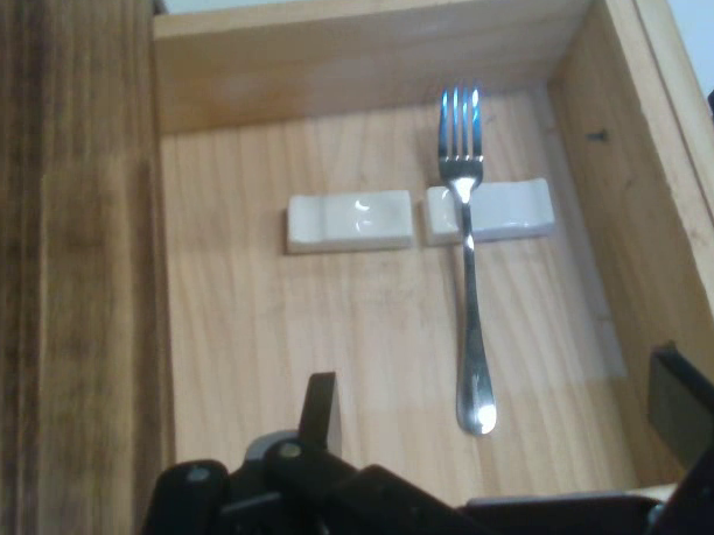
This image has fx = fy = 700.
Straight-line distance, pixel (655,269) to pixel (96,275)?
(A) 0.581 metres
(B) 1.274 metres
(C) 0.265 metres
(C)

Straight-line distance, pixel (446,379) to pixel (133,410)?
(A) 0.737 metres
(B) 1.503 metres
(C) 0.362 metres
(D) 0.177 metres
(D)

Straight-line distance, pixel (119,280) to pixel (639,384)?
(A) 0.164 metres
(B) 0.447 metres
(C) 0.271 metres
(C)

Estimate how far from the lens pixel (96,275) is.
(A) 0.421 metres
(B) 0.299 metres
(B)

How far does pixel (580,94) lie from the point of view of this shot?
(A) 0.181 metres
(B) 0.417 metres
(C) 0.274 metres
(B)

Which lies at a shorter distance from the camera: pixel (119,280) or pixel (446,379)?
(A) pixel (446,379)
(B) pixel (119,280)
(B)

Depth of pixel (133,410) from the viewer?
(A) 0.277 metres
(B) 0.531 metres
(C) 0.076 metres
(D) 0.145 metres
(A)

